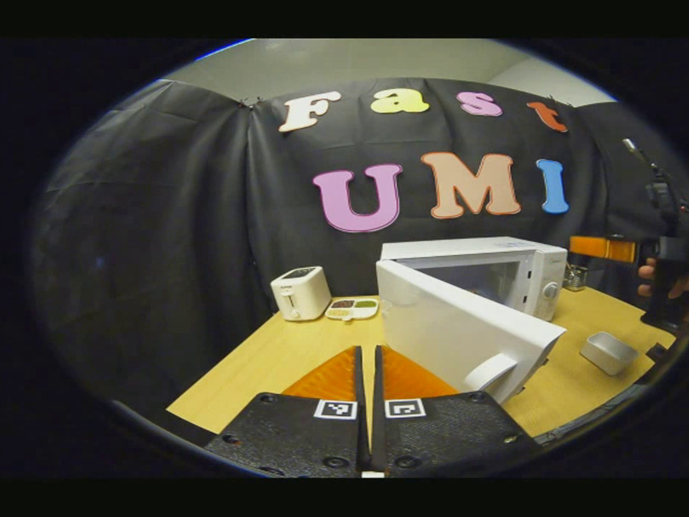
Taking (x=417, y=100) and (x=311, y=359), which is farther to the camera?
(x=417, y=100)

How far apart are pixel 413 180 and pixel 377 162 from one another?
0.476 feet

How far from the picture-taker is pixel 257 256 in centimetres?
84.9

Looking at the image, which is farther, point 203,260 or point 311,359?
point 203,260

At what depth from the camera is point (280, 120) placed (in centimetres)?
75.9

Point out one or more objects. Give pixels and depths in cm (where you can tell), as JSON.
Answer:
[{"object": "white toaster", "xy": [301, 293], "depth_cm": 63.6}, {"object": "white microwave", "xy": [534, 270], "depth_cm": 34.1}, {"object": "empty white tray", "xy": [607, 352]}]

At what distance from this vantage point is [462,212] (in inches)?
26.77

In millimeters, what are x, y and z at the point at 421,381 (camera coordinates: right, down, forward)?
(34, 65, 87)

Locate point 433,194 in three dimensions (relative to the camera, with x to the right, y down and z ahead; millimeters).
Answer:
(302, -250, 716)

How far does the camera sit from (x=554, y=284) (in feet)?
1.045

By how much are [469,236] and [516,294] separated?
35.0 centimetres

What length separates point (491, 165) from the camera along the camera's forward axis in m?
0.614

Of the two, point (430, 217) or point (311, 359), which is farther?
point (430, 217)

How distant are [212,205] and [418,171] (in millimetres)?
740

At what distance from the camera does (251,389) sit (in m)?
0.359

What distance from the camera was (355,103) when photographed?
706 mm

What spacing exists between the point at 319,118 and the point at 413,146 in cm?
38.8

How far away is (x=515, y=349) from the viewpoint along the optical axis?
0.341 feet
